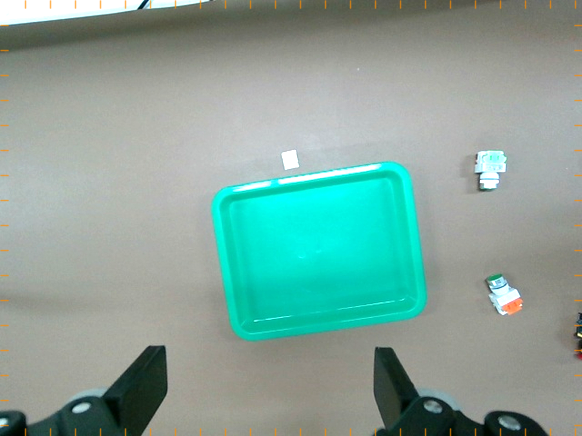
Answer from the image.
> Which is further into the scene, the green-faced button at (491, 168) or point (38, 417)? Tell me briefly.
Point (38, 417) is further away.
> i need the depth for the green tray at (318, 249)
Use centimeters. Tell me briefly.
It's about 61.6 centimeters away.
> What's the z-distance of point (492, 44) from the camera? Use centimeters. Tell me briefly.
Looks like 57.5 centimeters.
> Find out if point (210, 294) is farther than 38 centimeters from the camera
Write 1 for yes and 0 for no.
1
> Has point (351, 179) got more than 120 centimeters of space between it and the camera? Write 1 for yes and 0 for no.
0
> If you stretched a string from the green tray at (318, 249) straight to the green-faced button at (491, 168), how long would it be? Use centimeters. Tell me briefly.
Best guess: 31.5 centimeters.
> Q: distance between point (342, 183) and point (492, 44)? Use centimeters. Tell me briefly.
Around 33.4 centimeters, point to point.
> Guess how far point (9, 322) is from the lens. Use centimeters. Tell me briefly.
It's about 65.2 centimeters away.
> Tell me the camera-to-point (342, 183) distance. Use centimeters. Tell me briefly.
Maybe 60.3 centimeters.
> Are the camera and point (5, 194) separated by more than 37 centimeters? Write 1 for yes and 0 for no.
1
